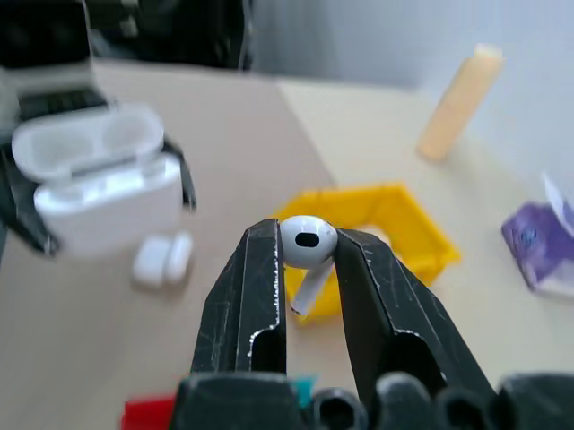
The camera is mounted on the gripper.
Not the pixel distance, the real one: how far is the small closed white case at 161,259 from the spot at 195,371?

28.3 cm

How much distance lies between the earbuds at 308,241 and the spot at 29,81, point to point?

15.4 cm

Let me know the depth of the spot at 195,371.

5.5 cm

Checking: how far is the small closed white case at 161,259 from my camera right now?

32.1 cm

what is distance of the spot at 78,168 to the camera

12.0 cm

